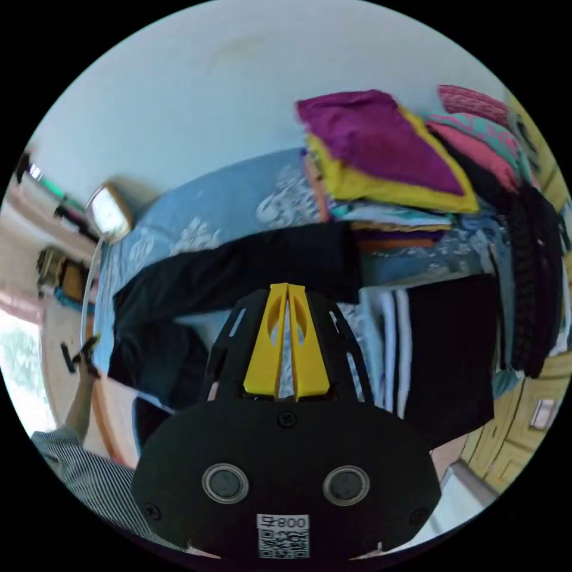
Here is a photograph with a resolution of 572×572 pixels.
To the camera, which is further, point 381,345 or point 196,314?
point 196,314

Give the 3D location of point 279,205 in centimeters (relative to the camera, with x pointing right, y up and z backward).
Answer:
(-3.4, 29.0, -52.5)

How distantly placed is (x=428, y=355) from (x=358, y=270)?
25.6 cm

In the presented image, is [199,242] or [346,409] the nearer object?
[346,409]

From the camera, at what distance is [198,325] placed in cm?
47.1

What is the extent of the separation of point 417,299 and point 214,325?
1.655ft

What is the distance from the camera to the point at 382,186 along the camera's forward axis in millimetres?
226

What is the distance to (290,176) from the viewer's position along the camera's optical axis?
0.56 metres

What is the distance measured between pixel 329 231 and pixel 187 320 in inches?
19.55

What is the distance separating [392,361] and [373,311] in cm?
12.0

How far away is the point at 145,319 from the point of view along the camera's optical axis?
51.9cm

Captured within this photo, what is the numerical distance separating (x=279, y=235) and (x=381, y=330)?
36.8cm

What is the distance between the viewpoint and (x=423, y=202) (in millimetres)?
228

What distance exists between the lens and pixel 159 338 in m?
0.49

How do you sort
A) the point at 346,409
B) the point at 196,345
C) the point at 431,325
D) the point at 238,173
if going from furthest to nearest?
the point at 238,173
the point at 196,345
the point at 431,325
the point at 346,409

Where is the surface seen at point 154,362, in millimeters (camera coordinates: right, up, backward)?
(-497, -261, -465)

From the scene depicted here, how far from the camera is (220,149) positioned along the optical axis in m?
0.58

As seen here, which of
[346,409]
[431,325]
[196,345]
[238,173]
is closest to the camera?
[346,409]

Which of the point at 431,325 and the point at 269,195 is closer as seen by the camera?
the point at 431,325

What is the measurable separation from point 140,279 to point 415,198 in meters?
1.00

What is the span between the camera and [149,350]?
483mm

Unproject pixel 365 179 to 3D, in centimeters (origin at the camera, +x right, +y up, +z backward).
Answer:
(12.8, 18.8, -22.8)

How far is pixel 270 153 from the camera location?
62.8 cm
